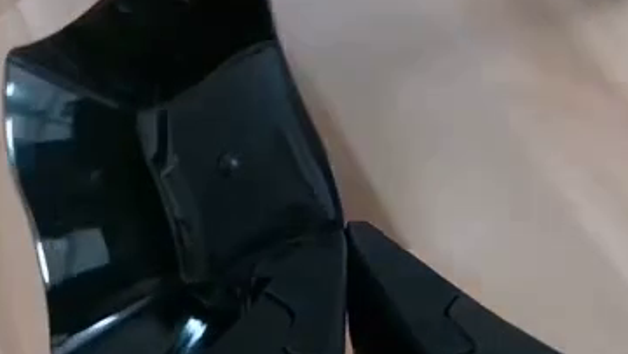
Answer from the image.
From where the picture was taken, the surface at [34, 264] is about 20.1 centimeters away.
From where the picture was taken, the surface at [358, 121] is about 17.3 centimeters away.
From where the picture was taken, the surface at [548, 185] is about 15.3 centimeters away.
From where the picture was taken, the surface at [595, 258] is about 14.6 centimeters away.
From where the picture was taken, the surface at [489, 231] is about 15.5 centimeters away.
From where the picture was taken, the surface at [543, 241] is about 15.1 centimeters away.
